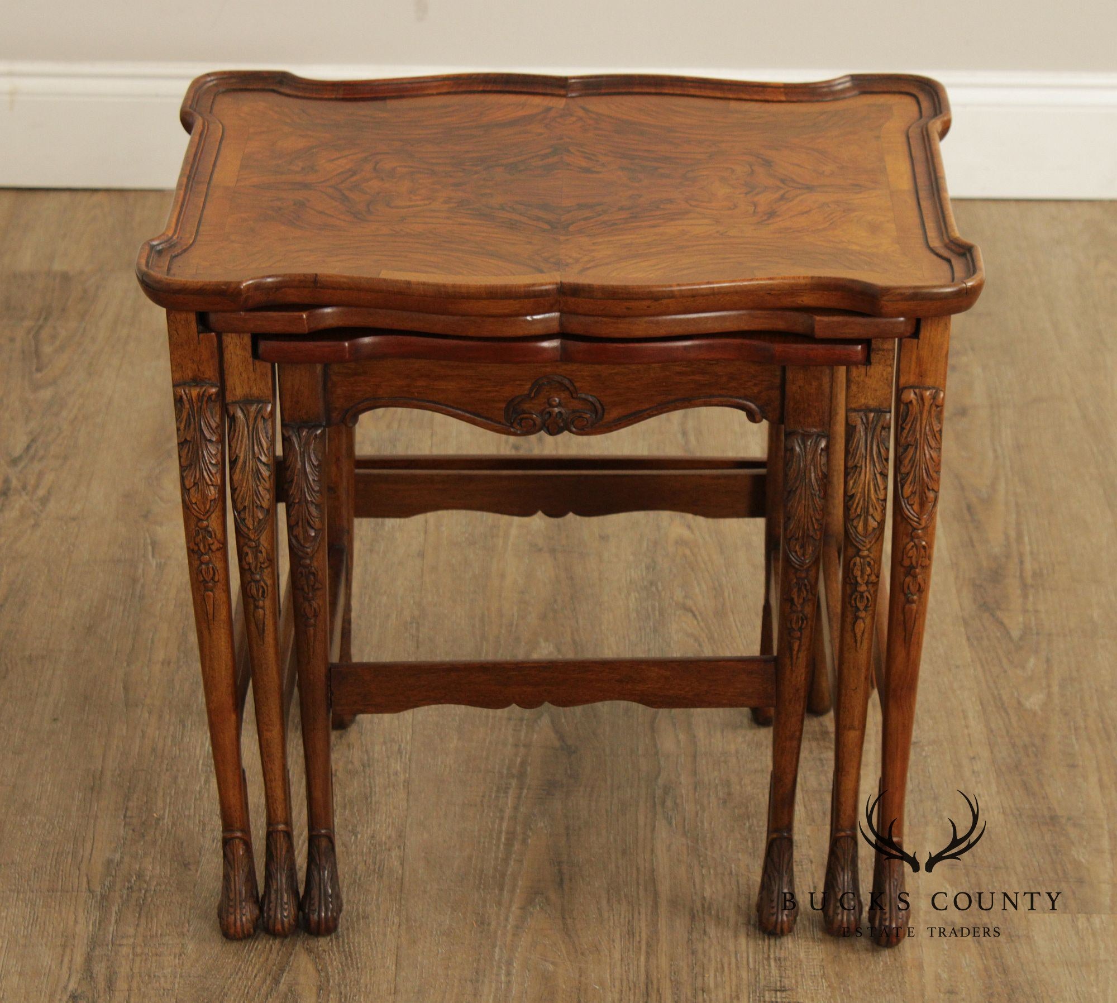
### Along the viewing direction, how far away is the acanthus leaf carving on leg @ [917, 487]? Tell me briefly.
Maybe 1.66 m.

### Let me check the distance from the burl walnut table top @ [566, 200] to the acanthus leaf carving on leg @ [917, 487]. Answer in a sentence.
The distance is about 0.32 m.

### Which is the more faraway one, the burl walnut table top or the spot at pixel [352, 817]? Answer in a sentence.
The spot at pixel [352, 817] is the farther one.

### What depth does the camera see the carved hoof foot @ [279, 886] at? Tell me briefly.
About 1.83 m.

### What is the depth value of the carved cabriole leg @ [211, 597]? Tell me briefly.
1.70 m from the camera.

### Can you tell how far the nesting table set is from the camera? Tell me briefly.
Depth: 1.60 m.

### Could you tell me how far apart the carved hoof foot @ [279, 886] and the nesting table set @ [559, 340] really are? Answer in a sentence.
It comes to 0.51 m.

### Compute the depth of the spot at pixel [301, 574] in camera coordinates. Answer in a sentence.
Its depth is about 1.72 m.

